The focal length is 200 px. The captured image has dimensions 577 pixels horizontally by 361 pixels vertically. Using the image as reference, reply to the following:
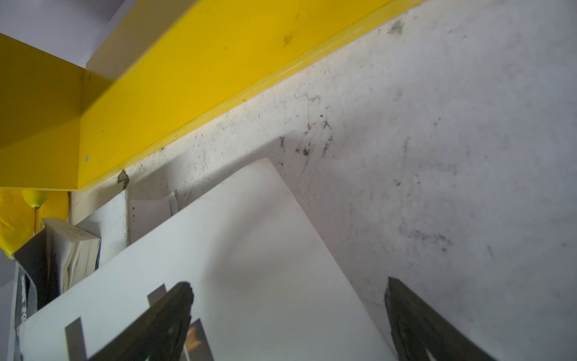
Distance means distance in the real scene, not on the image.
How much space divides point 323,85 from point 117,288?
0.194m

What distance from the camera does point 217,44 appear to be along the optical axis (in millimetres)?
182

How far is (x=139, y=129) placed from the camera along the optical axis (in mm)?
234

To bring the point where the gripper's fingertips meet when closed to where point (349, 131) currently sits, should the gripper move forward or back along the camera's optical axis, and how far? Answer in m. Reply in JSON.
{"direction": "forward", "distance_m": 0.033}

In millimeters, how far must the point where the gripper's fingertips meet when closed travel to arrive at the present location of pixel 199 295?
69

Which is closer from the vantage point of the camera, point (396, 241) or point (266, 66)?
point (396, 241)

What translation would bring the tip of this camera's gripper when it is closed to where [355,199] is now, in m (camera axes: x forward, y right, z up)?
(0.027, 0.042, 0.038)

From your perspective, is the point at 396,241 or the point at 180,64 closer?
the point at 396,241

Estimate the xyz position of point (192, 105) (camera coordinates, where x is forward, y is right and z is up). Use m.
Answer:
(0.191, -0.087, 0.063)

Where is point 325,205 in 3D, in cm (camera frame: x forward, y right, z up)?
(13.1, 2.6, -1.7)

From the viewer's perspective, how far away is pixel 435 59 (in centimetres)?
11.0

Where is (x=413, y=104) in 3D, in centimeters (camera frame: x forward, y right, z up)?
(11.3, 7.2, 3.8)

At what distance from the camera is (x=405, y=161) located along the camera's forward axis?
0.112 meters

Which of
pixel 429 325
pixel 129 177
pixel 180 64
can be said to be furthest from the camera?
pixel 129 177

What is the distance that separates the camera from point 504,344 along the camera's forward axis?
0.285ft

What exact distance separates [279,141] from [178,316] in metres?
0.112

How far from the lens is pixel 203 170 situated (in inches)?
7.53

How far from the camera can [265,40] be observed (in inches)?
6.09

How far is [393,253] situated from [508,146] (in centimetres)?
7.0

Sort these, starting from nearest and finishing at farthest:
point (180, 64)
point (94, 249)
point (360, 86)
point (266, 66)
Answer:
point (360, 86) < point (266, 66) < point (94, 249) < point (180, 64)

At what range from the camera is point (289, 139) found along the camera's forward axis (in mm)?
149

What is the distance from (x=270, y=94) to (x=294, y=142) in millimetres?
44

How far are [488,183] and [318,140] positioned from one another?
0.089 m

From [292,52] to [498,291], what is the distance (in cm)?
16.5

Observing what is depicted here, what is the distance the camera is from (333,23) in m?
0.129

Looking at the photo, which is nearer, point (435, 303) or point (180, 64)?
point (435, 303)

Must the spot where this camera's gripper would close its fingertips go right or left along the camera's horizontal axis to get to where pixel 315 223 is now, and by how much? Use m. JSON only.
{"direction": "right", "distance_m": 0.019}
